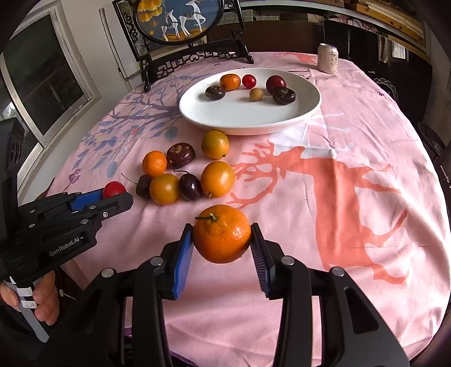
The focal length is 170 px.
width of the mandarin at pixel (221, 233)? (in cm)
3.8 cm
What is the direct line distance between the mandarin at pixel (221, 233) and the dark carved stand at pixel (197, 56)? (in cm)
64.6 cm
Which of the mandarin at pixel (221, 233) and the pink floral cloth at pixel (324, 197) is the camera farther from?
The pink floral cloth
